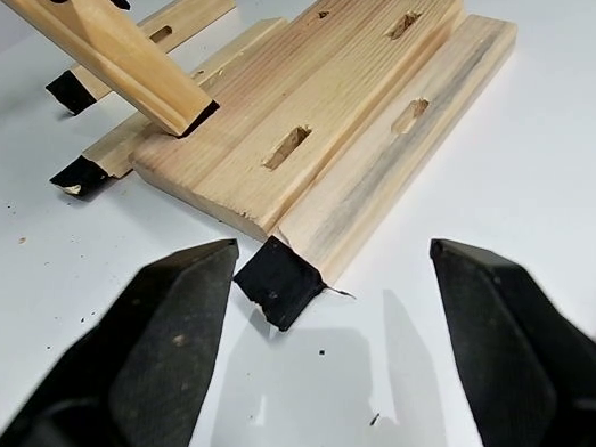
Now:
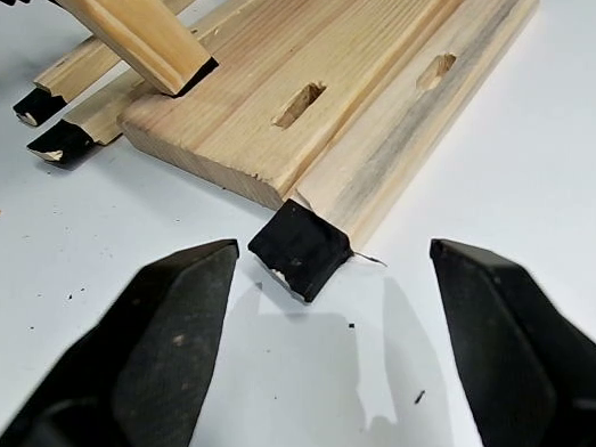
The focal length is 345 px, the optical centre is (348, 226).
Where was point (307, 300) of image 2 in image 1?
[281, 329]
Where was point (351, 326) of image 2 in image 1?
[321, 353]
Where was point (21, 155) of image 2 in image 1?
[44, 188]
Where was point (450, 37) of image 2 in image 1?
[426, 82]
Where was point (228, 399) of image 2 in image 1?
[211, 417]
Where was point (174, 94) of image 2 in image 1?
[179, 135]
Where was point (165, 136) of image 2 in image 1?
[169, 174]
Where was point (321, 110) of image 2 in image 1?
[305, 152]
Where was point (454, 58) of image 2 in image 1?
[427, 103]
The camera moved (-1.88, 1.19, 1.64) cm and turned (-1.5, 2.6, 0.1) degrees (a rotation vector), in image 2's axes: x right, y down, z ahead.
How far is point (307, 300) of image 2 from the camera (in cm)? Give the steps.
Match in image 1: (281, 329)
Lens distortion: small
Without the rotation = (281, 329) rotated by (1.5, -2.6, -0.1) degrees = (265, 320)
Disparity in x = 265 - 307 = -42 px
Pixels from centre = 265 - 348 = -83 px
Depth = (focal length * move right - pixels from centre * move ahead) / disparity = (345 * (-1.88) - (-83) * 1.64) / (-42) = (-648.6 - (-136.12)) / (-42) = -512.48 / (-42) = 12.2 cm
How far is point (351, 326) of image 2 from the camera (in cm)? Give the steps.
Match in image 1: (321, 353)
Lens distortion: small
Without the rotation = (321, 353) rotated by (1.5, -2.6, -0.1) degrees = (306, 343)
Disparity in x = 306 - 351 = -45 px
Pixels from centre = 306 - 348 = -42 px
Depth = (focal length * move right - pixels from centre * move ahead) / disparity = (345 * (-1.88) - (-42) * 1.64) / (-45) = (-648.6 - (-68.88)) / (-45) = -579.72 / (-45) = 12.9 cm
